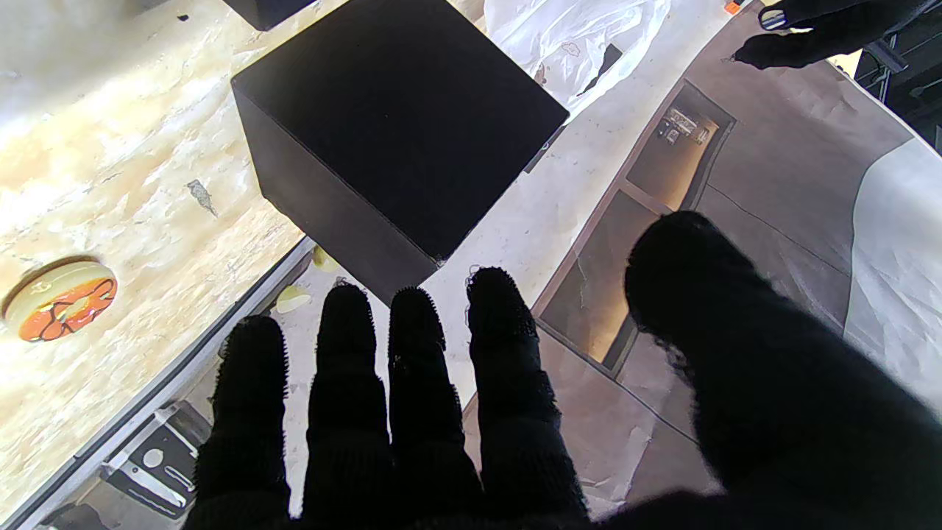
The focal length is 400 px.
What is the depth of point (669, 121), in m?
0.826
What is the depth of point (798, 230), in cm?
76.7
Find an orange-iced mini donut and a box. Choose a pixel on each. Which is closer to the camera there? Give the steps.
Orange-iced mini donut: pixel (63, 299), depth: about 19.6 cm
Box: pixel (398, 126), depth: about 22.2 cm
Compare the depths: 19.6 < 22.2
Closer to the camera: orange-iced mini donut
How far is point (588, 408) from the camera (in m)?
0.555
